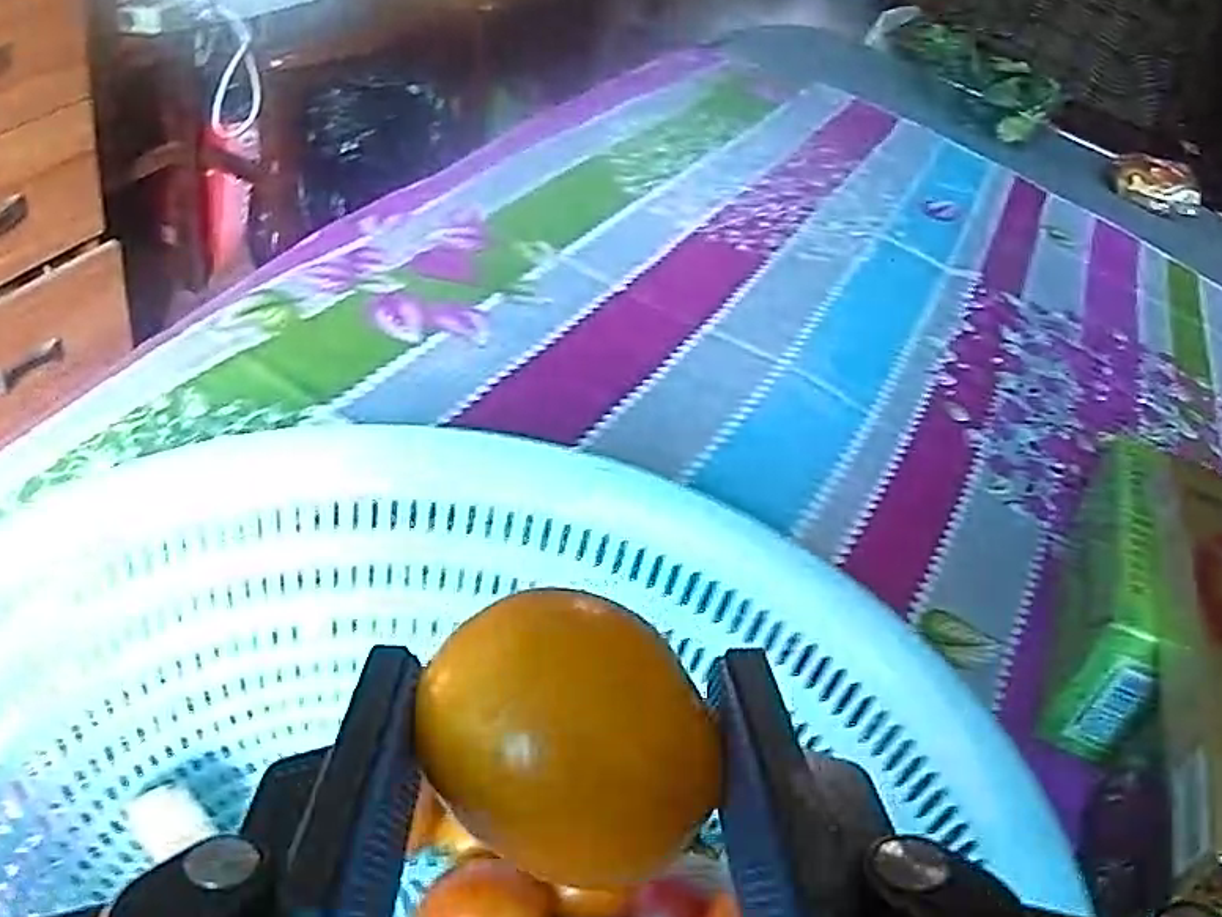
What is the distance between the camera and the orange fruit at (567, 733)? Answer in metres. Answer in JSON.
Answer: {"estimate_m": 0.098}
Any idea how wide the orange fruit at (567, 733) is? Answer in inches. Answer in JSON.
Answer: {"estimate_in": 1.4}
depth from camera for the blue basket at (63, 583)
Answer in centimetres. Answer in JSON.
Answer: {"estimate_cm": 25.3}
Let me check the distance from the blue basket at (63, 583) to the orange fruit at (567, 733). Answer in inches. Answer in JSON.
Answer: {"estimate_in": 8.2}
